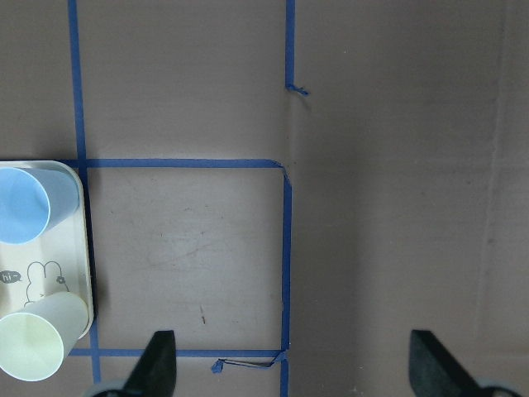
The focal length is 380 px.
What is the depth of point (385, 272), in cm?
46.5
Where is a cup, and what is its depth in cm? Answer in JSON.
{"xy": [39, 334], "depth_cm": 45.3}
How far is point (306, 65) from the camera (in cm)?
42.8
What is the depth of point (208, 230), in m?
0.46
